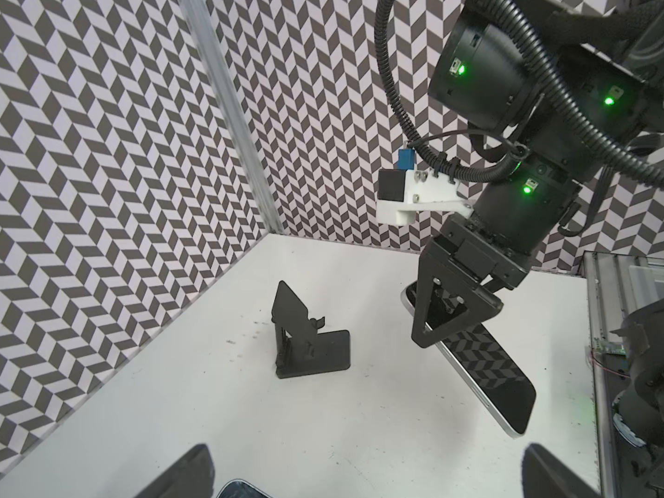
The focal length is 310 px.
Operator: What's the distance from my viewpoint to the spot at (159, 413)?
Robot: It's roughly 0.469 m from the lens.
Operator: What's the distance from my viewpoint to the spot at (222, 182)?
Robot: It's roughly 0.758 m from the lens.
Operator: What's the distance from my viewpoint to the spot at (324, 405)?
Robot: It's roughly 0.413 m from the lens.
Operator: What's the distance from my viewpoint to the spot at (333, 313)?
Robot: It's roughly 0.550 m from the lens.
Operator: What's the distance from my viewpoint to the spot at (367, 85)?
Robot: It's roughly 0.593 m from the lens.
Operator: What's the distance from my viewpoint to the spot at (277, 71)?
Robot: It's roughly 0.666 m from the lens.
